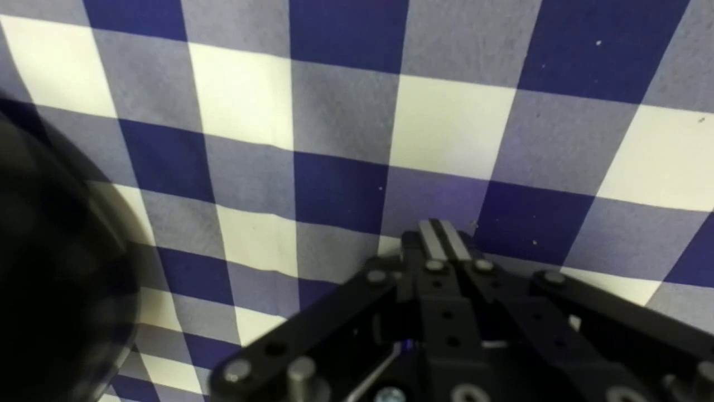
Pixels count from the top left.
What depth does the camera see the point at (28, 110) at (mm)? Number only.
203
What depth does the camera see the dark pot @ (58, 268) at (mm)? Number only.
189
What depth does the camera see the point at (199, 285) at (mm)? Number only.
253
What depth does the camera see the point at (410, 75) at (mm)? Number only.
158
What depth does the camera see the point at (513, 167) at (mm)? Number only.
170
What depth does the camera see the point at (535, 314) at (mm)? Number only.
99
